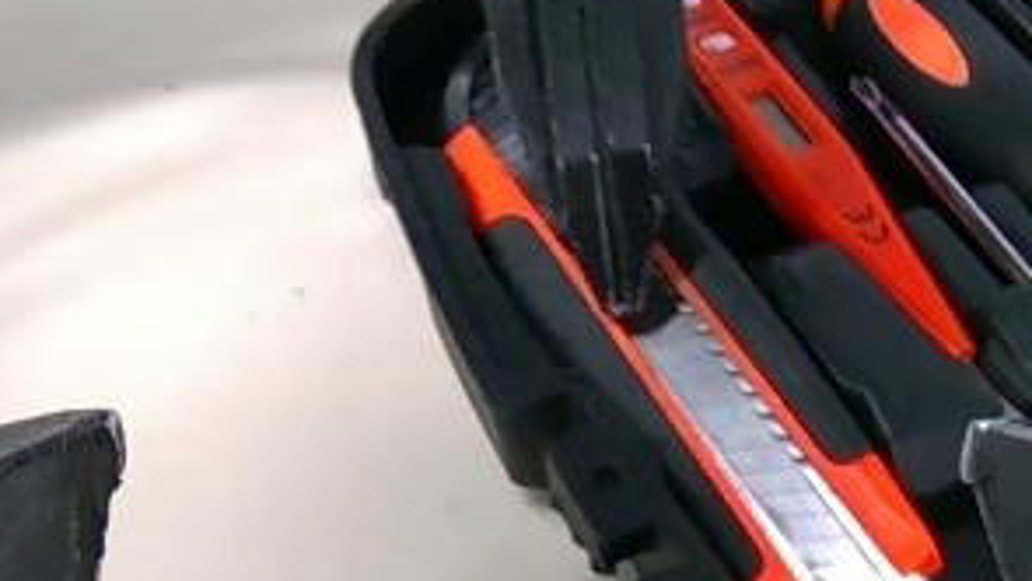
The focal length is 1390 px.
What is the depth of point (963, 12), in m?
0.270
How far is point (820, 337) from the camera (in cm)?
23.1
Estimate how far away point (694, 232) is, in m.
0.246
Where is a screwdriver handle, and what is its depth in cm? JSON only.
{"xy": [904, 29], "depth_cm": 27.0}
